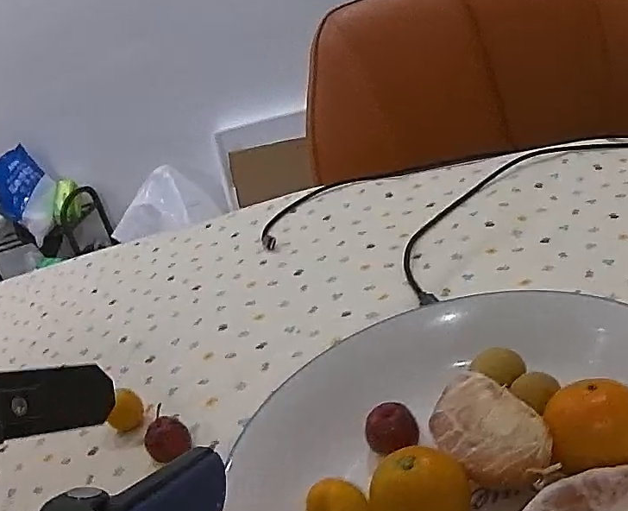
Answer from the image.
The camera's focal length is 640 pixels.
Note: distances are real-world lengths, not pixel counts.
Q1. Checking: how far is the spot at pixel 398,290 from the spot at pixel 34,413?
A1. 27.3 cm

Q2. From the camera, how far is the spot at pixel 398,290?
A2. 41.0 cm

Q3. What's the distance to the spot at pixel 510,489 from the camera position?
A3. 22.9 cm

